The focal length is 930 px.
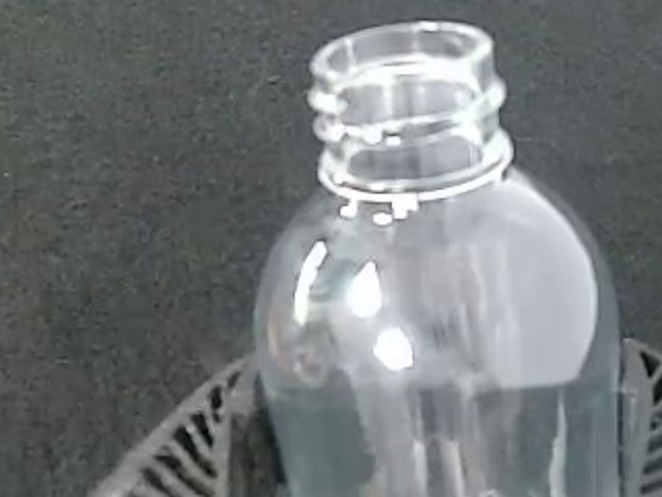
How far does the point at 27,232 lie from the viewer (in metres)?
0.292

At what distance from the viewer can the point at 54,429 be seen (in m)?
0.261

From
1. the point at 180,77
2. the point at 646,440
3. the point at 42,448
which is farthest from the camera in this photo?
the point at 180,77

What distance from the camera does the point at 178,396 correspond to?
0.260 metres

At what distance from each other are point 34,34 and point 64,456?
14.8cm

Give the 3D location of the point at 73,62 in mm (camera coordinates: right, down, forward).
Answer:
(-84, -61, 320)

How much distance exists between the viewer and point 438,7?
0.305 m

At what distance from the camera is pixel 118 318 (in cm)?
27.3

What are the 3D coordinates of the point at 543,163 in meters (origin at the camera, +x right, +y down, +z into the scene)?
(0.063, -0.025, 0.272)

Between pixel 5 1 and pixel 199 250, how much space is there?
0.127m

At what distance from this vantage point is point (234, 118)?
0.299 m

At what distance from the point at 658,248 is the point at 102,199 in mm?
165

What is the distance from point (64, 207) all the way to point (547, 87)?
0.151m

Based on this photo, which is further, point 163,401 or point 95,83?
point 95,83

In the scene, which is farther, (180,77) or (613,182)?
(180,77)

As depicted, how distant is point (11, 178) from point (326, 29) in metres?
0.108

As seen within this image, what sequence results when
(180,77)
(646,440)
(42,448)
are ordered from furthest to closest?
(180,77), (42,448), (646,440)

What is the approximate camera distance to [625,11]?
0.292 m

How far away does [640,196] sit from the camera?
26.2cm

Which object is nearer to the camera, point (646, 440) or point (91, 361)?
point (646, 440)

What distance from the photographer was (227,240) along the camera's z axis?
0.914 ft

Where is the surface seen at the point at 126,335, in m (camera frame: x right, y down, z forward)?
(-0.057, 0.024, 0.271)
